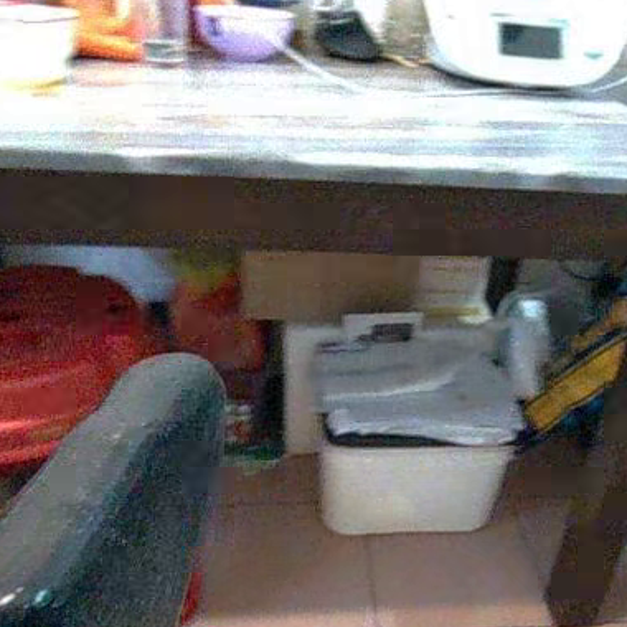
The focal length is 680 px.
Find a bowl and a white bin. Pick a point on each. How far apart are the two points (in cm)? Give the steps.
Bowl: pixel (240, 32), depth ≈ 91.6 cm
White bin: pixel (380, 489), depth ≈ 108.1 cm
Offset across the image ≈ 68.2 cm
Depth offset = 108.1 − 91.6 = 16.5 cm
Straight-line distance = √(offset across the image² + depth offset²) = √(68.2² + 16.5²) = 70.2 cm
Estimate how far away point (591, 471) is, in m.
0.892
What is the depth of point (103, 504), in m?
0.064
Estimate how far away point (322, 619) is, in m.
0.996
